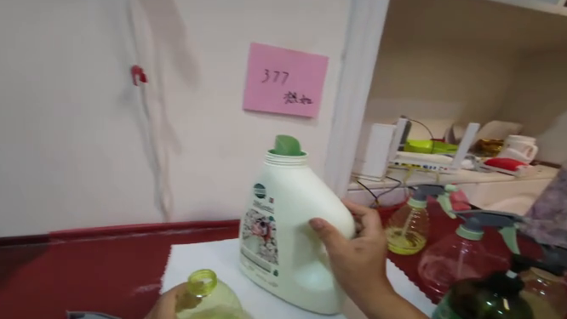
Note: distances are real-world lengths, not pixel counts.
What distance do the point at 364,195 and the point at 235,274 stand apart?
1.198 feet

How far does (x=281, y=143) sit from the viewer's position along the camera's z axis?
1.100 feet

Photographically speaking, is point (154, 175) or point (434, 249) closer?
point (434, 249)

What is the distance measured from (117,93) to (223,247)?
0.387 m

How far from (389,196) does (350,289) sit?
0.443 meters

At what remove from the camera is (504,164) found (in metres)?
0.817

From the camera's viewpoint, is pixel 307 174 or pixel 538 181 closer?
pixel 307 174

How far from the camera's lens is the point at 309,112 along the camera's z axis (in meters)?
0.514

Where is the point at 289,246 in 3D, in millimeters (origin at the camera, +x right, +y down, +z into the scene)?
(8, 148, 330)

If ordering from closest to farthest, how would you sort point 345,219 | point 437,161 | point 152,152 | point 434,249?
1. point 345,219
2. point 434,249
3. point 152,152
4. point 437,161

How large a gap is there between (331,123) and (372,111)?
26.34 inches

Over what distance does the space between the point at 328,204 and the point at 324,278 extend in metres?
0.127

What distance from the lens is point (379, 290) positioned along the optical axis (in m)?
0.249

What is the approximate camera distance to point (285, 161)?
1.094 feet

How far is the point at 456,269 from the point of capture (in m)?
0.393

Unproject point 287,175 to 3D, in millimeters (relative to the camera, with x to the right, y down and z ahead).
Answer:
(5, 26, 325)

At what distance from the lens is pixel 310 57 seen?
47.7 cm

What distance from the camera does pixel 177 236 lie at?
1.730 feet

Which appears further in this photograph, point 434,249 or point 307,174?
point 434,249

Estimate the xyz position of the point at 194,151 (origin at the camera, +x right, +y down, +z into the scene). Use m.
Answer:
(-0.162, -0.018, 0.494)

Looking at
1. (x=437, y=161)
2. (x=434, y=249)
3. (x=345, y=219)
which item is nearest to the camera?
(x=345, y=219)

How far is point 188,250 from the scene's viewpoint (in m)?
0.475

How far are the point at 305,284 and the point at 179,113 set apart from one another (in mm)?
398
